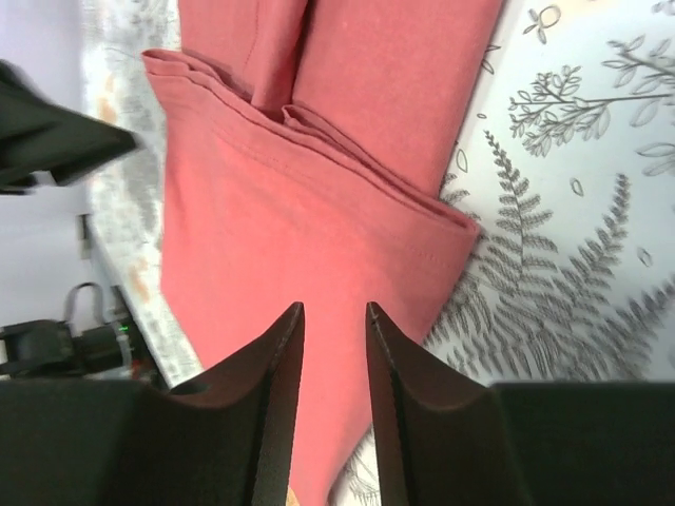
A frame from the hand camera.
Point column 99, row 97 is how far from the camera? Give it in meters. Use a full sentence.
Point column 99, row 97 appears at a camera distance of 0.541 m.
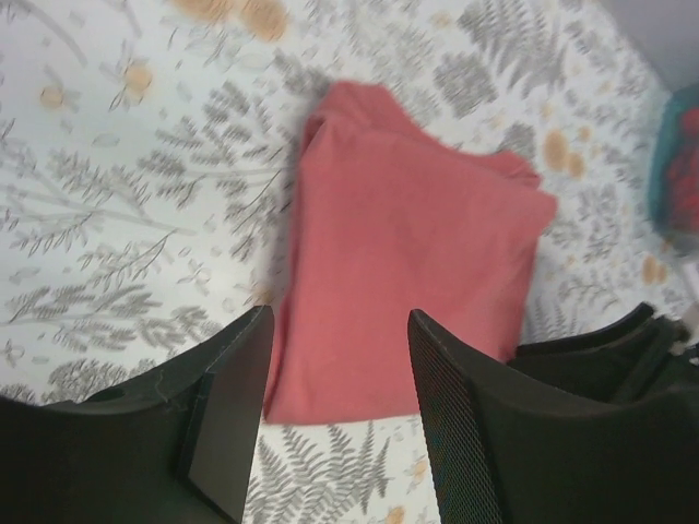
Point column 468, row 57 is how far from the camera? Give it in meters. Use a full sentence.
Point column 468, row 57 appears at a camera distance of 0.358 m.
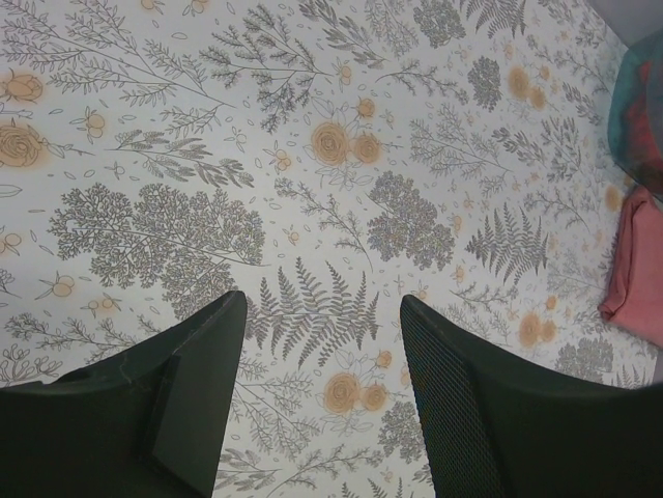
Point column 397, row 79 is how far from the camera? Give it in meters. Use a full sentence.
Point column 397, row 79 appears at a camera distance of 0.411 m.
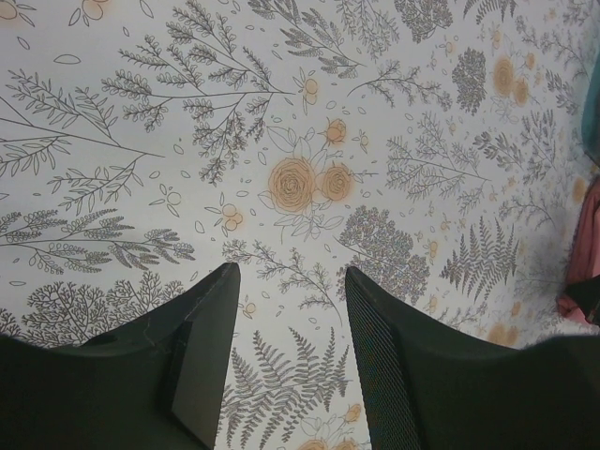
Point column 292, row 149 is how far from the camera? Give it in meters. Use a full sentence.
Point column 292, row 149 appears at a camera distance of 0.261 m.
